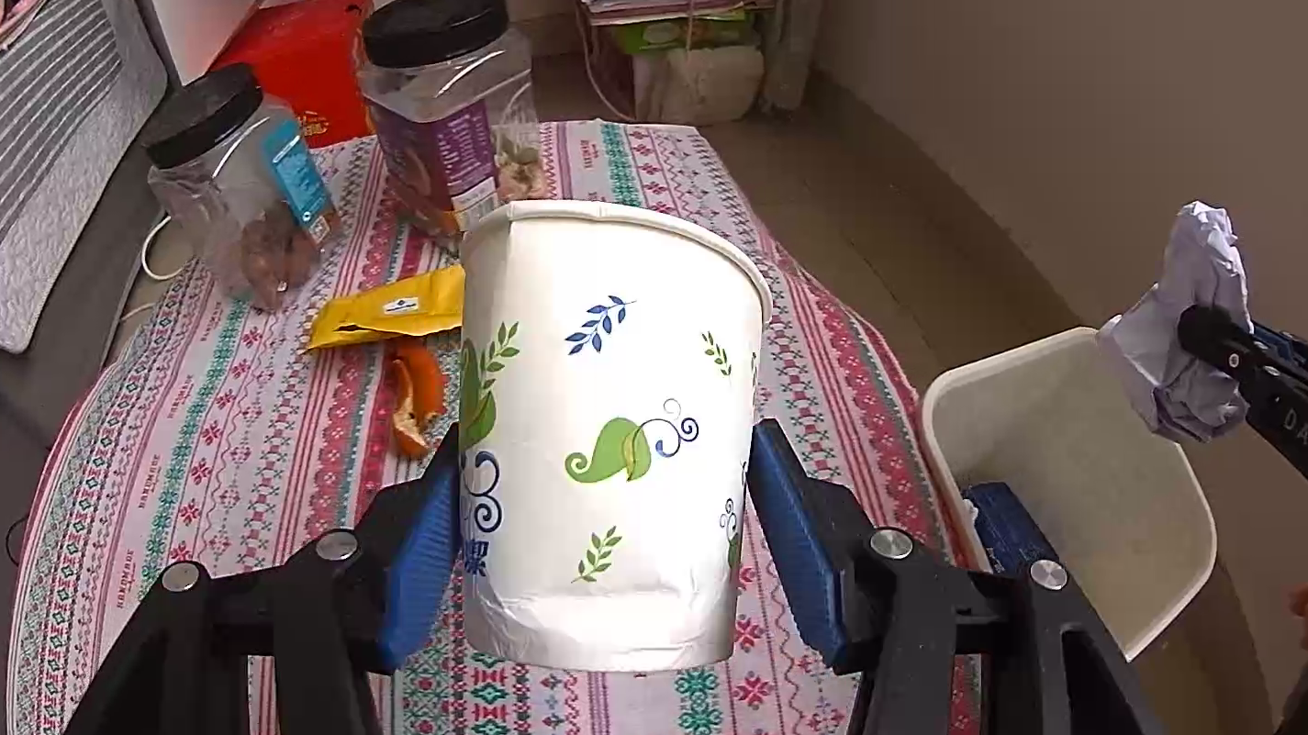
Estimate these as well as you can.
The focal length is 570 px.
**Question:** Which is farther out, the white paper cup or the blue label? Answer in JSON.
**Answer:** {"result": "blue label"}

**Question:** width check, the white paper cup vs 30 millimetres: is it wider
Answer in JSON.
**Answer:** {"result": true}

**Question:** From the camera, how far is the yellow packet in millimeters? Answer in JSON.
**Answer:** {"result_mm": 348}

